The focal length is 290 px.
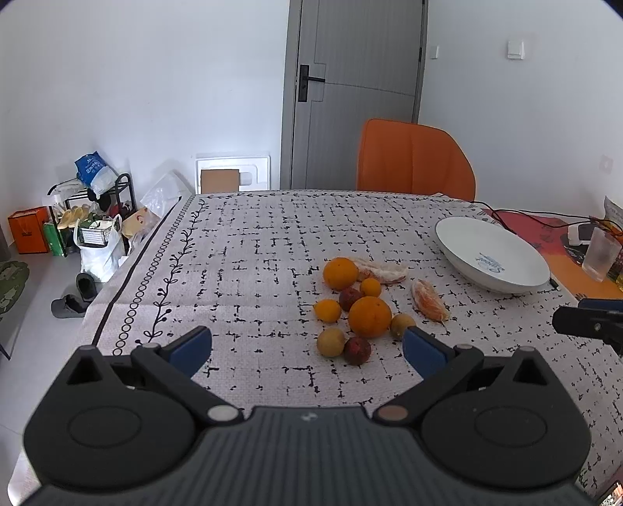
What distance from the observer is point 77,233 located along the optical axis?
4.269ft

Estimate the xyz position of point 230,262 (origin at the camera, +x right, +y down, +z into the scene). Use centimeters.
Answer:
(-9.9, 0.3, 35.7)

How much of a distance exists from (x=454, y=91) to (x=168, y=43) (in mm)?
1670

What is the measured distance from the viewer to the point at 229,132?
1.583 m

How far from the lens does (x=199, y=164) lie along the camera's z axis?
1.635 m

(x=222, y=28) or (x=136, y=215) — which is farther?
(x=136, y=215)

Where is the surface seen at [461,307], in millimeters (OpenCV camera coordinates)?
(186, 58, 315)

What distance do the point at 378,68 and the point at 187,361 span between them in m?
1.898

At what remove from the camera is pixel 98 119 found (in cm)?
133.6

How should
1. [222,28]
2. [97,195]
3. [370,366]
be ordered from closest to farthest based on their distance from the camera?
[370,366] → [222,28] → [97,195]

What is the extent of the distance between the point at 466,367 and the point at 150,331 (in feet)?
0.905

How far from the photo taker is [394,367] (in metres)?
0.242

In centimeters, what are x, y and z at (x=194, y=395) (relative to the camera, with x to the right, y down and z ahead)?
(-2.9, 3.5, 6.4)

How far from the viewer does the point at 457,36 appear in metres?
1.072

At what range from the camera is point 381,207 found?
21.50 inches

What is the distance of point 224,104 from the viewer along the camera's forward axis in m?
1.483

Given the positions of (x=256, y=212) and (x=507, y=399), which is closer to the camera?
(x=507, y=399)

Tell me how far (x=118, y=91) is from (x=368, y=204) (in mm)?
1761

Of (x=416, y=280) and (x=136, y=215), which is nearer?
(x=416, y=280)

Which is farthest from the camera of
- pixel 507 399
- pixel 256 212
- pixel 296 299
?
pixel 256 212

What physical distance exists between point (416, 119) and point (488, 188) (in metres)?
0.812

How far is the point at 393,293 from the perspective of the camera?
0.334 meters

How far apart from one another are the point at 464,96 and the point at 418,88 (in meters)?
0.468
